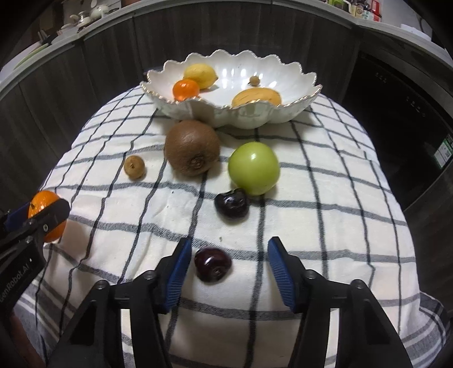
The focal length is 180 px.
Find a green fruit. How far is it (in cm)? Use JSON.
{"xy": [254, 168], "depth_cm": 14.1}
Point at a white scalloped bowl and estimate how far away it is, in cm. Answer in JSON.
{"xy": [296, 87], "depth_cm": 25.4}
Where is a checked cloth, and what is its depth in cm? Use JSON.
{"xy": [332, 209], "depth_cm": 16.2}
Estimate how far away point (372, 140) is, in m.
0.466
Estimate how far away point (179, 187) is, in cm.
17.3
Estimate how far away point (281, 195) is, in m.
0.172
